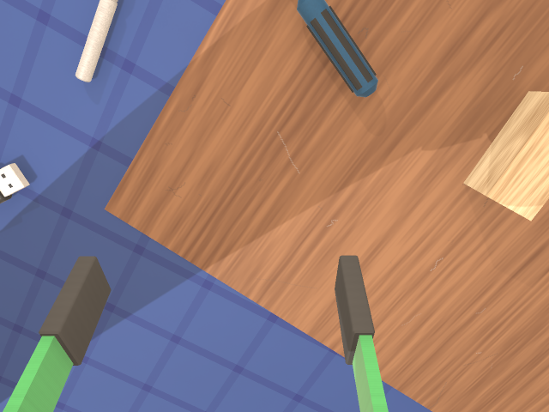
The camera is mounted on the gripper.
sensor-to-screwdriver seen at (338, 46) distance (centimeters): 15.2
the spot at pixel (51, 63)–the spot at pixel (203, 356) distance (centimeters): 16.6
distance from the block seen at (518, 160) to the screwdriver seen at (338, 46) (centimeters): 8.6
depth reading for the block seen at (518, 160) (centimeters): 15.4
